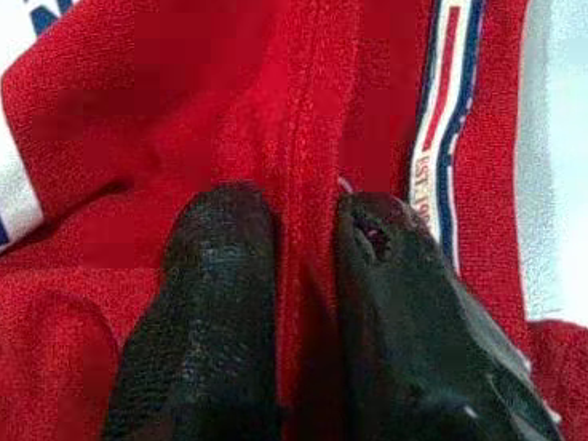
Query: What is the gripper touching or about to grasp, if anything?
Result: Red fabric, near a seam.
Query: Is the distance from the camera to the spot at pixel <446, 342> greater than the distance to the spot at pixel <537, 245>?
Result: No.
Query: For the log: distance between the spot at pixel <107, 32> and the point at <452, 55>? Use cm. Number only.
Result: 6.4
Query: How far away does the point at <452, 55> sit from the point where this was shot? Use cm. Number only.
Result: 12.3
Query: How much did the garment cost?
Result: The photo can't tell.
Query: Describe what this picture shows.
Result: Two dark gripper fingers reach over red fabric with a seam, a striped navy, white and red trim, and white and pale areas near the edges.
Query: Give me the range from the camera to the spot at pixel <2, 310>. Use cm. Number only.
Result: 10.8
